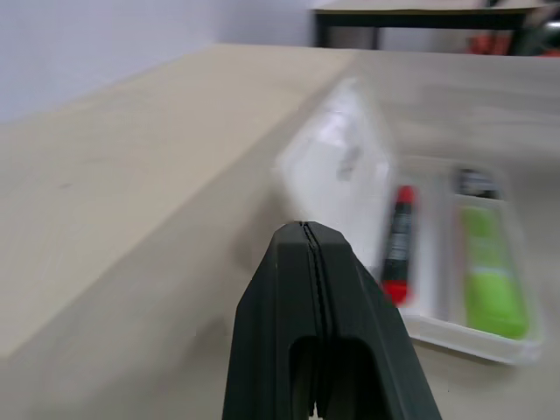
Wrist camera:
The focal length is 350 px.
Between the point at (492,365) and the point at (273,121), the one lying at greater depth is the point at (273,121).
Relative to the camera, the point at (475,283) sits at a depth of 0.191 m.
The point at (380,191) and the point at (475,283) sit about 0.093 m from each other.
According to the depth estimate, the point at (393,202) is 0.258 m from the camera.
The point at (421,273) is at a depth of 0.209 m.
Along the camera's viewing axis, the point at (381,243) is 0.221 m out.
